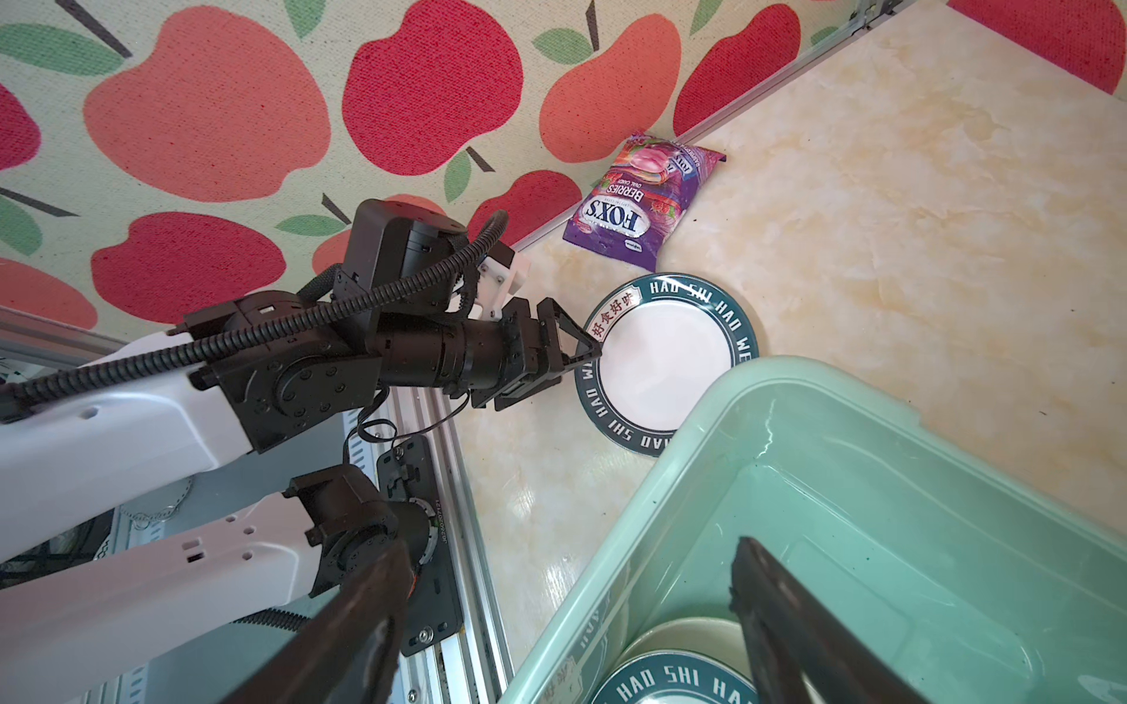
Operator: Before the grasp: does the candy bag fit within a 0.16 m grip aperture? Format: JSON
Robot: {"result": true}
Operator: Between the candy bag and the mint-green plastic bin, which is nearer the lens? Format: JSON
Robot: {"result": "mint-green plastic bin"}
